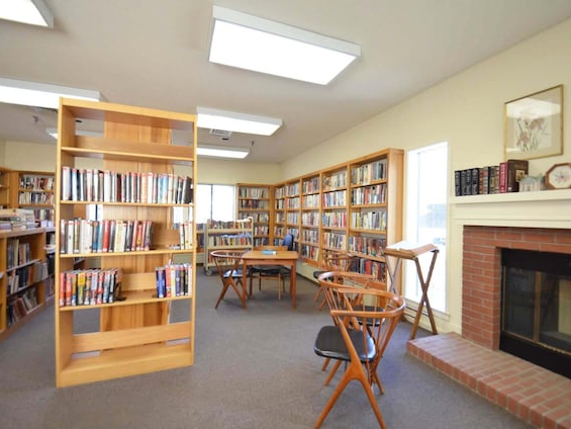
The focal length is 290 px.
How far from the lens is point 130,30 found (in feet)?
7.96

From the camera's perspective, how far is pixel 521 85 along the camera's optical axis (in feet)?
7.87

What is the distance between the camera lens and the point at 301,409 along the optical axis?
1991mm

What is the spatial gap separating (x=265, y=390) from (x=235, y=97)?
322 centimetres

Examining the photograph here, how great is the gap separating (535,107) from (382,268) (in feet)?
7.76

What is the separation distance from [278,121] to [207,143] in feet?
7.26

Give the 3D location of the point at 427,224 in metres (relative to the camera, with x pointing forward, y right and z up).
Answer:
(3.52, 1.79, -0.12)

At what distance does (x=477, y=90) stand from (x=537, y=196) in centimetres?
127

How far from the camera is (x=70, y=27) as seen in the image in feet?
7.90

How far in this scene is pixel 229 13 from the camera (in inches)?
82.2

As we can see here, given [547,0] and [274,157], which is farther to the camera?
[274,157]

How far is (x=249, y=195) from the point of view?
7.98m

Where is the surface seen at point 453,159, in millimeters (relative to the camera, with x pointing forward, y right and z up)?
(3007, 1803, 591)

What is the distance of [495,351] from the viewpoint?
2509 mm

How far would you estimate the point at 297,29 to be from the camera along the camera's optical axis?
2271 millimetres

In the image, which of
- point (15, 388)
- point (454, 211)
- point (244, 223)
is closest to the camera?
point (15, 388)

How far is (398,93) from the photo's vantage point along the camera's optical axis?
347 centimetres

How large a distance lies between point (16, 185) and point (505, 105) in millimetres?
8374

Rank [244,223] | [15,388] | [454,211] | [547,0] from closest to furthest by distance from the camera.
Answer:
[547,0] → [15,388] → [454,211] → [244,223]

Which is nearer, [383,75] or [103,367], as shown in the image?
[103,367]

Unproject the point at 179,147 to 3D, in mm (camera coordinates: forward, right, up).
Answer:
(2733, -989, 630)

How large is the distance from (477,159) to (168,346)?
349cm

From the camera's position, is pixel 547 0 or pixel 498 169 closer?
pixel 547 0
